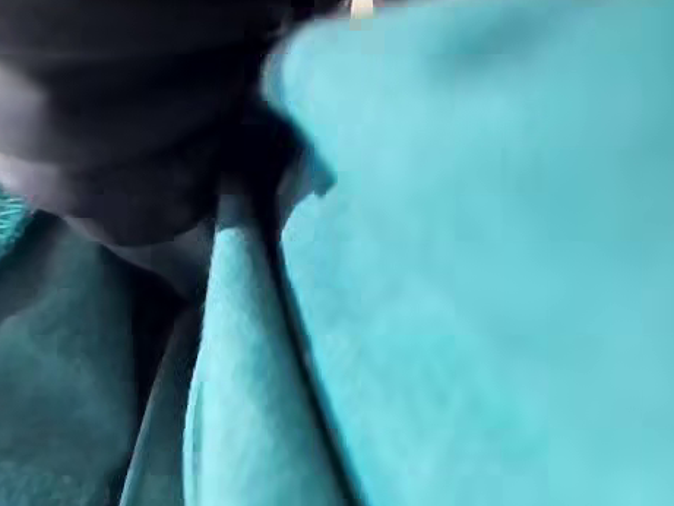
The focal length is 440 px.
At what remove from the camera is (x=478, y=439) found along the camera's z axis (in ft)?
0.115

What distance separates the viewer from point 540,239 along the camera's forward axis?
0.032 metres

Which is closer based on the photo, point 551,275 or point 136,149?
point 551,275

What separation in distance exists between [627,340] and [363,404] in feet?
0.072

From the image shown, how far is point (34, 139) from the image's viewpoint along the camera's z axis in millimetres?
65

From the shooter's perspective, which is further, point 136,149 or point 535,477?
point 136,149

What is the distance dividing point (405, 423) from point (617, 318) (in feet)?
0.061

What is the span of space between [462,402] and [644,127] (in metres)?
0.024

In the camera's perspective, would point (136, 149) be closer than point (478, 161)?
No

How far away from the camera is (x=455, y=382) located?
36 mm

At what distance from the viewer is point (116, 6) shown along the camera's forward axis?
47 mm

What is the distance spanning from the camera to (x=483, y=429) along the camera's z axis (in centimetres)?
3.4

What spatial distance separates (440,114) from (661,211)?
3.4 cm

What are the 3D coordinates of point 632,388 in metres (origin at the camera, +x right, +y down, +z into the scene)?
(0.021, 0.009, 0.031)

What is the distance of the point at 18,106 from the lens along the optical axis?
63 mm

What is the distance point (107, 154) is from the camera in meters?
0.066

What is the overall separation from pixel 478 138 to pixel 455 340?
0.017 meters

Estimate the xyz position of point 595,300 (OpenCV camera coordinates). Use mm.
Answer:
(18, 3, 30)

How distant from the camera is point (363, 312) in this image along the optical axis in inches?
1.70

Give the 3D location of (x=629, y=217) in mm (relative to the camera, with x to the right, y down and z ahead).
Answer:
(19, -2, 29)

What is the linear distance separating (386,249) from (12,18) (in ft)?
0.147
